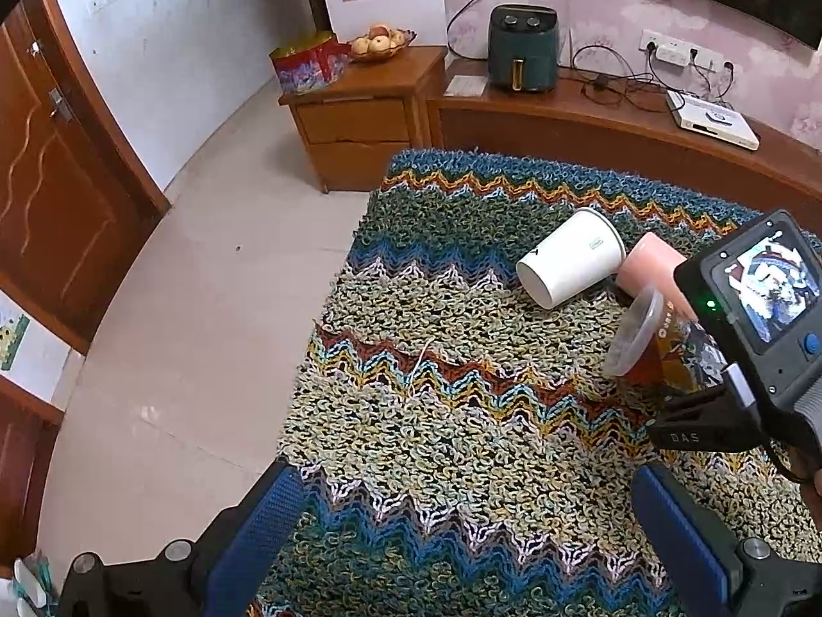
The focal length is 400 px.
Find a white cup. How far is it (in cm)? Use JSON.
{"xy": [584, 249], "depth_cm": 32.7}
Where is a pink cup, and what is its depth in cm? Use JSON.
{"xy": [652, 260], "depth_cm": 32.2}
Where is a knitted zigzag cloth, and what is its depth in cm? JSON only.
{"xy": [467, 587], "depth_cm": 26.8}
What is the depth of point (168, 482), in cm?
95.3
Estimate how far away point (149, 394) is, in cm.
108.8
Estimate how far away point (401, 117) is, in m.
1.075
